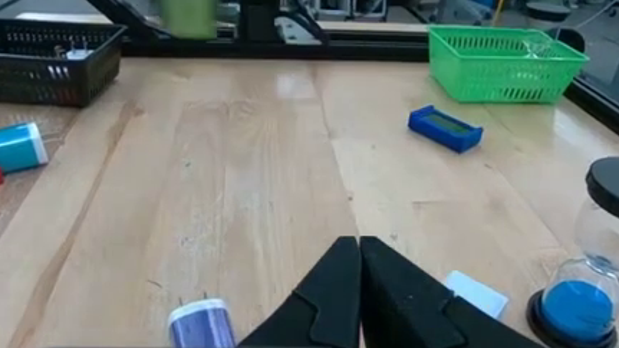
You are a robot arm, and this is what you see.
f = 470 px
range to the point at (140,99) (cm) = 48.2
range to the point at (602,141) (cm) = 46.1
the point at (507,92) observed depth (cm) = 51.5
the point at (295,127) camera depth (cm) = 44.9
the point at (157,196) depth estimate (cm) = 34.6
the point at (295,127) to the point at (140,99) straight line (cm) = 16.8
